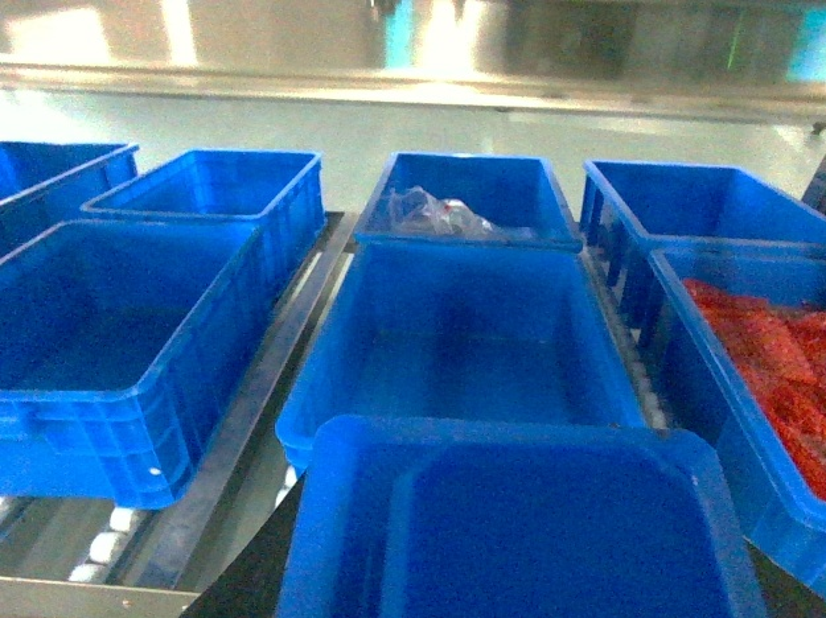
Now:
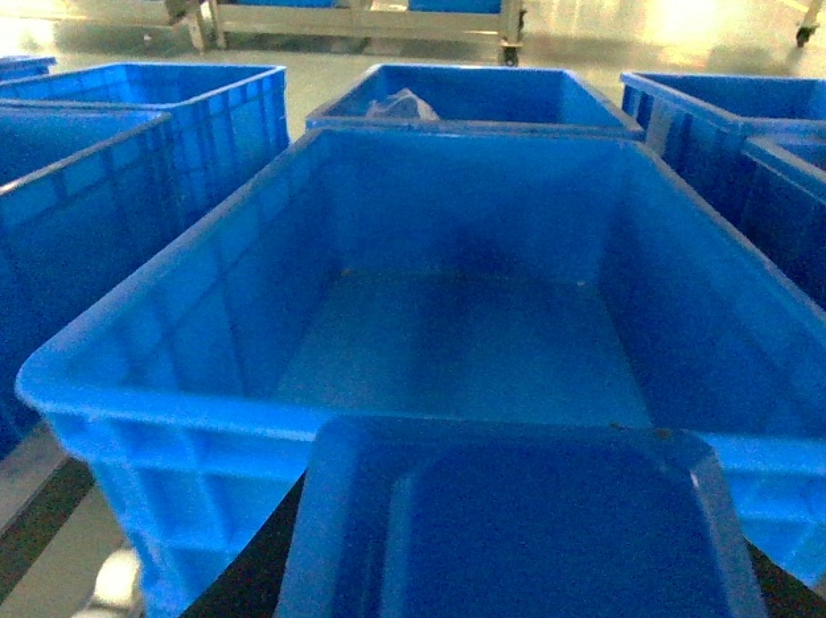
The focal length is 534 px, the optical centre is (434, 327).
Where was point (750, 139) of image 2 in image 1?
[652, 251]
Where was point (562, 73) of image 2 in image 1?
[537, 161]
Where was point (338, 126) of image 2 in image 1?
[379, 240]
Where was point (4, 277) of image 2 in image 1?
[196, 360]
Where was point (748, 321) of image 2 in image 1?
[609, 394]
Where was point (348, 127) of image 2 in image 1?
[385, 241]
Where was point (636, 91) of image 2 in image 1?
[593, 184]
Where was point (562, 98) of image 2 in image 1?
[537, 183]
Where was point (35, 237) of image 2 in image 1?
[206, 332]
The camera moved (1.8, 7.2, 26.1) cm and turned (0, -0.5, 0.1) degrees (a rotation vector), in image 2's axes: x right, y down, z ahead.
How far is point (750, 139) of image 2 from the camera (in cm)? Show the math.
Match in image 1: (652, 251)
Lens distortion: small
Corrected for the turn = (652, 251) rotated by (0, 0.5, -0.1) degrees = (657, 250)
Parallax in y = 250 - 139 = 111 px
Pixels from centre = 250 - 327 = -77 px
Depth = (focal length · move down - pixels from centre · move ahead) / parallax = (534 · 7.2 - (-77) · 26.1) / 111 = (3844.8 - (-2009.7)) / 111 = 5854.5 / 111 = 52.7 cm
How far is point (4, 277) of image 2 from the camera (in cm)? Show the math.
Match in image 1: (196, 360)
Lens distortion: small
Corrected for the turn = (196, 360) rotated by (0, 0.5, -0.1) degrees = (202, 360)
Parallax in x = 202 - 4 = 198 px
Pixels from centre = 202 - 434 = -232 px
Depth = (focal length · move right - pixels from centre · move ahead) / parallax = (534 · 1.8 - (-232) · 26.1) / 198 = (961.2 - (-6055.2)) / 198 = 7016.4 / 198 = 35.4 cm
